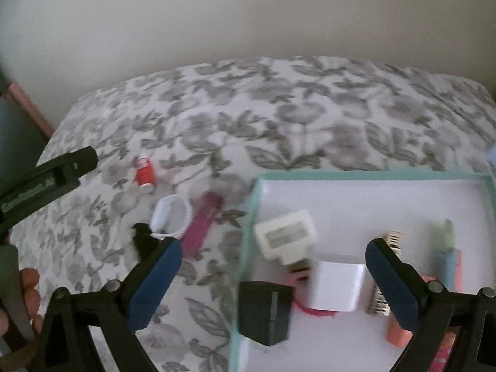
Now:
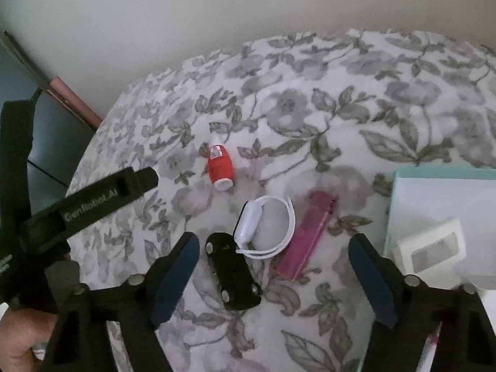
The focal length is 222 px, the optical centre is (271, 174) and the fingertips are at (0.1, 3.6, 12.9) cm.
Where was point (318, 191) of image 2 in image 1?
[210, 192]
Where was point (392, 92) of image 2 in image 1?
[281, 113]
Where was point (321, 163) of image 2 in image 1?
[215, 171]
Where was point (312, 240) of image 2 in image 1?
[203, 227]
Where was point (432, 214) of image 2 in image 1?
[296, 208]
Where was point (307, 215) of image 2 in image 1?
[201, 209]
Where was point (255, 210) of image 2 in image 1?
[165, 206]
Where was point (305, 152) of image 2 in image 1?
[204, 163]
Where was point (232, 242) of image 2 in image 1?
[148, 229]
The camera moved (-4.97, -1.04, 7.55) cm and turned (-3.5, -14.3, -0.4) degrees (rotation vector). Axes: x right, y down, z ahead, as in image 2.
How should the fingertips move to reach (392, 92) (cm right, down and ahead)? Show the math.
Match in image 1: (281, 113)
Lens distortion: too large to triangulate
Depth by eye ≈ 21.5 cm
Right of the camera ≈ 13.9 cm
Down from the camera ≈ -9.4 cm
From the fingertips = (right, down, depth) − fingertips = (13.9, -9.4, 21.5) − (0.1, 3.6, 12.9) = (13.8, -13.0, 8.6) cm
Between the fingers? no
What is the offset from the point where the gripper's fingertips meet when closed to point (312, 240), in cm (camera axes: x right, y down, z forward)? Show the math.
Match in image 1: (203, 227)
Lens distortion: too large to triangulate
Depth by eye ≈ 17.5 cm
Right of the camera ≈ 3.4 cm
Down from the camera ≈ 5.5 cm
From the fingertips = (right, down, depth) − fingertips = (3.4, 5.5, 17.5) − (0.1, 3.6, 12.9) = (3.3, 1.9, 4.6) cm
Between the fingers? no
